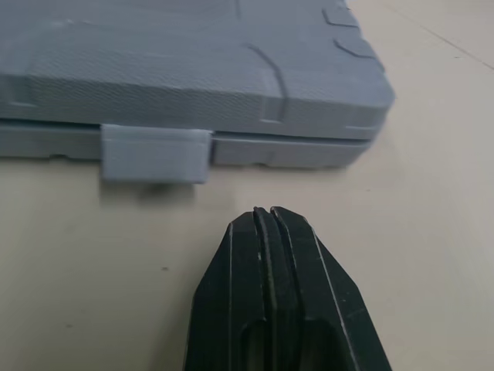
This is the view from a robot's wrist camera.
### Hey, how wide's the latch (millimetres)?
19 mm or so.

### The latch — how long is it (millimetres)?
I'd guess 37 mm.

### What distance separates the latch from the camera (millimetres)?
107 mm, roughly.

